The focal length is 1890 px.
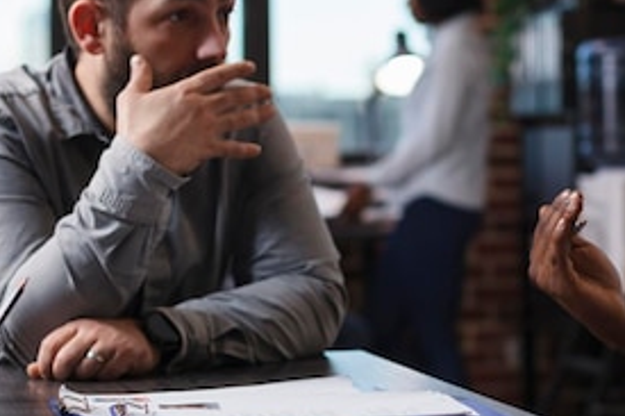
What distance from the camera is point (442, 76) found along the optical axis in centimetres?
601

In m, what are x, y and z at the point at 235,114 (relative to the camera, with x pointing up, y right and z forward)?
(0.11, -0.09, 2.33)

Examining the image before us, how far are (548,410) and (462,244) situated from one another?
67 cm

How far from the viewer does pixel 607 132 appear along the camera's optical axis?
6.13 meters

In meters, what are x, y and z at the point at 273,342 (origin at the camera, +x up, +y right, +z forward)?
(-0.17, -0.05, 2.44)

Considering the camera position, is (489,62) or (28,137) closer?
(28,137)

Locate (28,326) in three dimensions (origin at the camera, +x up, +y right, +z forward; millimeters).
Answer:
(-148, -354, 2394)

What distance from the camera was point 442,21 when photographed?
6023 mm

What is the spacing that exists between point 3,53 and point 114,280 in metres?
4.68

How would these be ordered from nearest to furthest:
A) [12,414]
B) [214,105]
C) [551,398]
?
1. [12,414]
2. [214,105]
3. [551,398]

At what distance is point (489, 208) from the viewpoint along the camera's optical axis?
7.01 m

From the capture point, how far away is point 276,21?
7.13 meters

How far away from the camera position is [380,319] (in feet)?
20.0

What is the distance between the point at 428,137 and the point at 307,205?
3.27 m

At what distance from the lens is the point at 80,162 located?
2.70 metres

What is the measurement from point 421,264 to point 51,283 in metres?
3.75

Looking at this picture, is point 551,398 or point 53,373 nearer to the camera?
point 53,373

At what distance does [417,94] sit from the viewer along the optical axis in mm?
6102

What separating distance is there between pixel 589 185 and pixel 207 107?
380cm

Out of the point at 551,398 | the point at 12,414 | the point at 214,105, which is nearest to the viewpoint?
the point at 12,414

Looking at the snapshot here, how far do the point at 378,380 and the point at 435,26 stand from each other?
156 inches

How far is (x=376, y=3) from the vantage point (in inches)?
283
